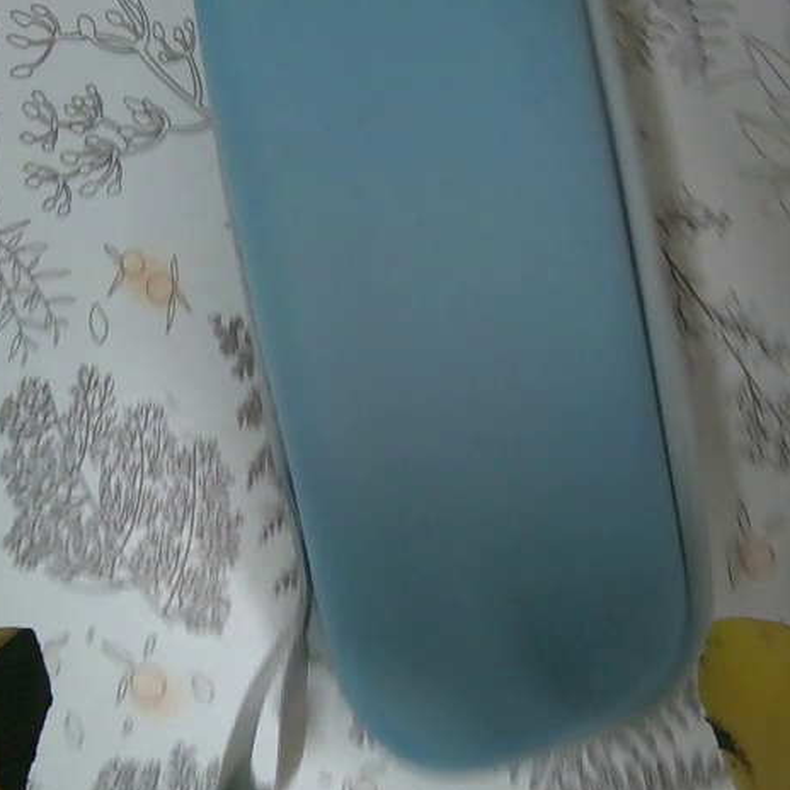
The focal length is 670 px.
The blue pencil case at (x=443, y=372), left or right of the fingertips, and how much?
right 0.013 metres
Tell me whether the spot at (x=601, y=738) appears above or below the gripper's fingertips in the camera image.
below
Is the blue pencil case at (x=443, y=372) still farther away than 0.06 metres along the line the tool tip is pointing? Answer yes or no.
no
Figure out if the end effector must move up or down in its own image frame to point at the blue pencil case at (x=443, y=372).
up
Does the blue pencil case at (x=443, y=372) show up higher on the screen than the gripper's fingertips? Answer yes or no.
yes
